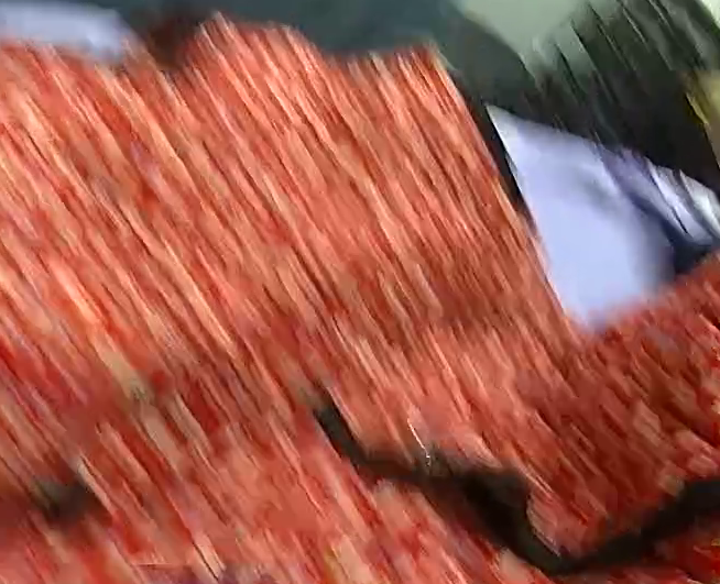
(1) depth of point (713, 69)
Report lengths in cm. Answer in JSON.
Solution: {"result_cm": 128.7}
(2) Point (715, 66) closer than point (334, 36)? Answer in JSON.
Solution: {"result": false}
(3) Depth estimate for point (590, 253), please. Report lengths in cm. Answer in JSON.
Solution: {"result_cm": 65.3}
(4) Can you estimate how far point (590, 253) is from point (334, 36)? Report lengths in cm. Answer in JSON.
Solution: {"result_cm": 52.5}
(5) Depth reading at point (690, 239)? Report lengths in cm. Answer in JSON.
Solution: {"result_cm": 72.2}
